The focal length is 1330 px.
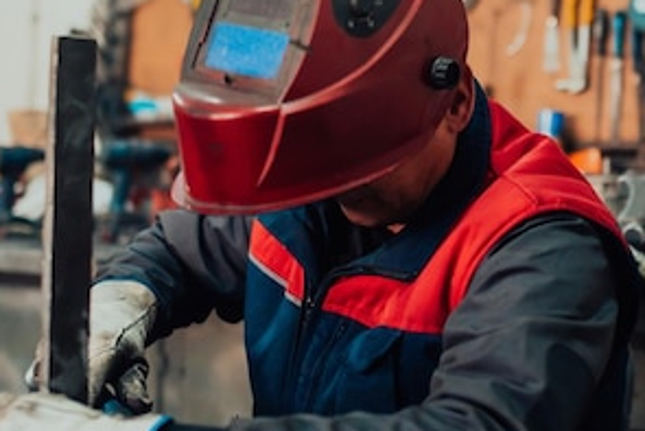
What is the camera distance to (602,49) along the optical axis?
9.55 ft

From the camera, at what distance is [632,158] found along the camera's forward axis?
113 inches

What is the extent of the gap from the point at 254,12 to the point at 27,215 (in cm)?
239

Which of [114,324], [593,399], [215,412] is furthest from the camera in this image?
[215,412]

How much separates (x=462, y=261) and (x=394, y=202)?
0.13 meters

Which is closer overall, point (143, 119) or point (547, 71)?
point (547, 71)

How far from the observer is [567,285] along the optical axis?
1.19m

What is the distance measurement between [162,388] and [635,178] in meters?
1.22

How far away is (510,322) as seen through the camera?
116cm

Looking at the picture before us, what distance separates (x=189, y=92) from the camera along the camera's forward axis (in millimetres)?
1253

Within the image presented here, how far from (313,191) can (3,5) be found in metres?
3.32

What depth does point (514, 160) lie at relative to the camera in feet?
4.61

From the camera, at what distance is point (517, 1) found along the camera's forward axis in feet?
10.0

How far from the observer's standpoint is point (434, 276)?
1.31m

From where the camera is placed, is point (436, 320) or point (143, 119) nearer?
point (436, 320)

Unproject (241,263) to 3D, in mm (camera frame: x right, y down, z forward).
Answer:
(-106, 63, 1765)

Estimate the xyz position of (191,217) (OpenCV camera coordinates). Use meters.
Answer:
(-0.17, 0.00, 1.78)

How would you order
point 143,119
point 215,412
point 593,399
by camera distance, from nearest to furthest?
1. point 593,399
2. point 215,412
3. point 143,119

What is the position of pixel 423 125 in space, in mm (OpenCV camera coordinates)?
(97, -87, 1287)

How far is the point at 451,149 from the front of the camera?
138 centimetres

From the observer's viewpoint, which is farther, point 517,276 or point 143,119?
point 143,119

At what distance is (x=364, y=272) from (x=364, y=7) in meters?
0.29

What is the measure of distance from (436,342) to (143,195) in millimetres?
2067
